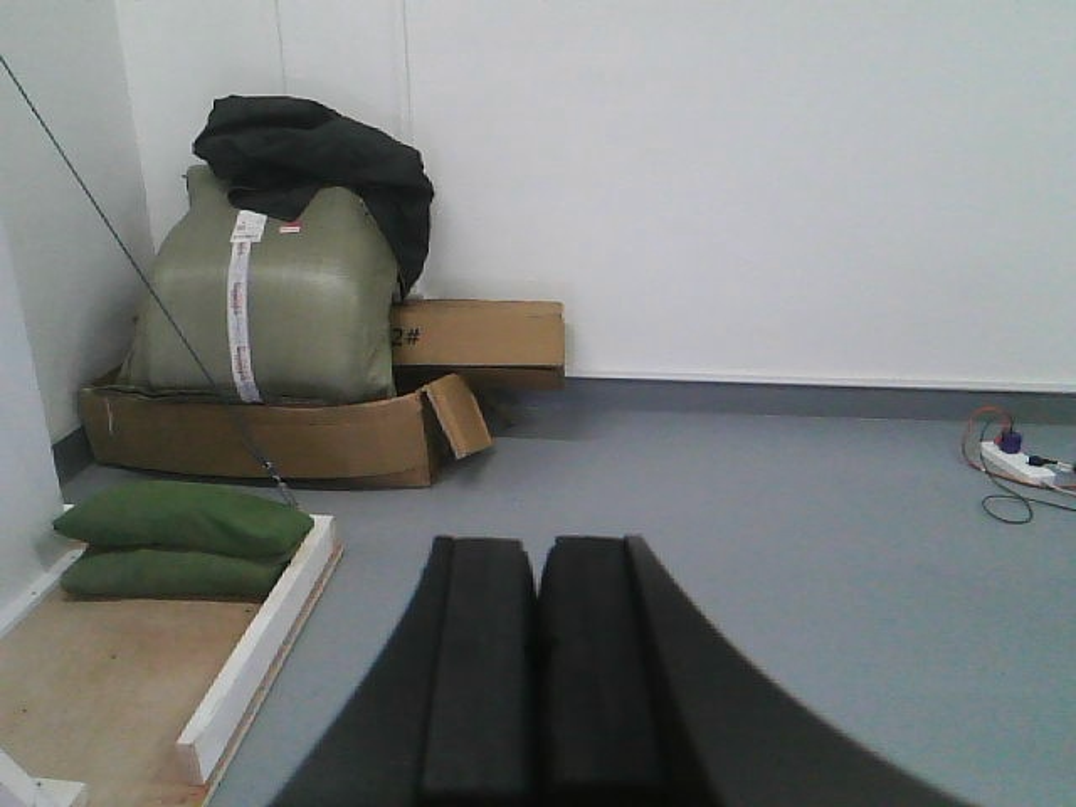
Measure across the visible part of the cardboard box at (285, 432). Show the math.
Physical span ~ 98.0 cm
Endpoints: (88, 434), (488, 430)
Span in the image = sqrt((488 - 88)**2 + (434 - 430)**2) = 400 px
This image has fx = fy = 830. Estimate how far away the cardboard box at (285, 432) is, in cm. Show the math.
Distance from the camera = focal length * physical span / span in the image = 830 * 98.0 / 400 = 203.3 cm
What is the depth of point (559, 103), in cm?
221.5
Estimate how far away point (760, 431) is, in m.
2.35
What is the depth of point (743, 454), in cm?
221.6
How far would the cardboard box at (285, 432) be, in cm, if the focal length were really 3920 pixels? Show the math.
Distance from the camera = focal length * physical span / span in the image = 3920 * 98.0 / 400 = 960.4 cm
